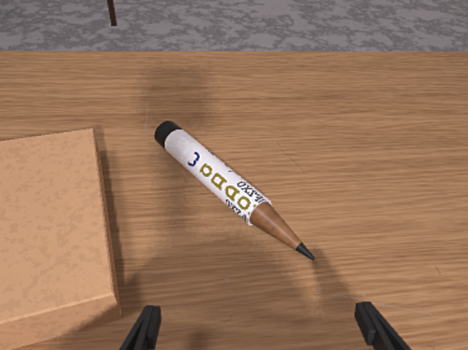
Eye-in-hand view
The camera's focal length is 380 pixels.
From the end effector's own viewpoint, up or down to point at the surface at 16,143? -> up
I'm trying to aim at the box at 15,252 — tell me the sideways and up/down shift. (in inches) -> left by 4.1 inches, then up by 0.2 inches
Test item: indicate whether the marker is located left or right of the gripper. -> left
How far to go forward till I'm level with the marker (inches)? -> 3.4 inches
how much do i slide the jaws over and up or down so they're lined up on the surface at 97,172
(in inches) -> left by 3.2 inches, then up by 0.9 inches
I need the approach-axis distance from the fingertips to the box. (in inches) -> 1.4 inches
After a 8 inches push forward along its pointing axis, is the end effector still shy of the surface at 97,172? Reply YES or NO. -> NO
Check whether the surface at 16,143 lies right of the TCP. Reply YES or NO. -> NO
